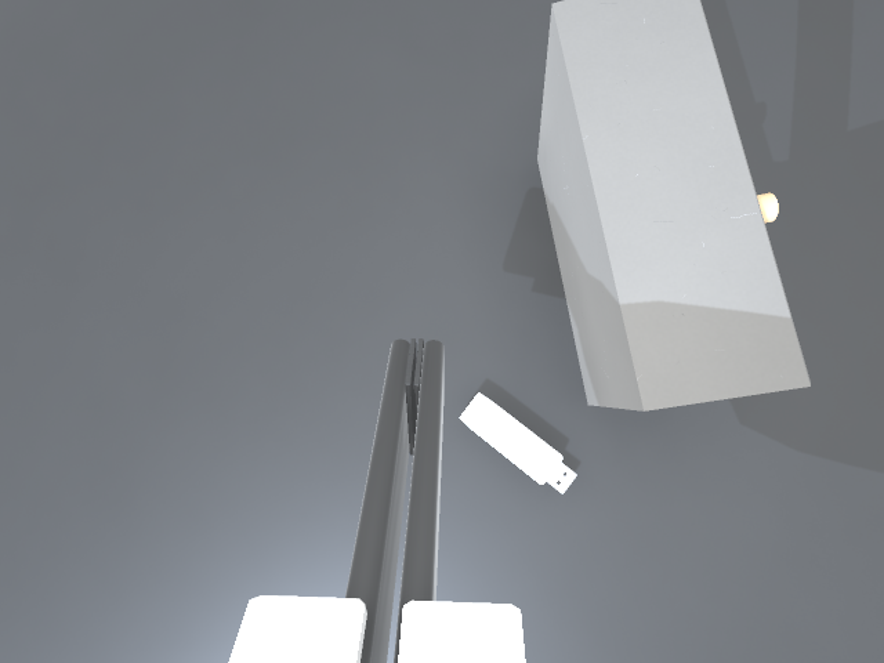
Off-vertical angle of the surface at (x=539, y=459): 90°
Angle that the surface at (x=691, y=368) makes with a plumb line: 90°
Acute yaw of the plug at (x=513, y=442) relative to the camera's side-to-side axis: 38°
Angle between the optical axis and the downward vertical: 12°
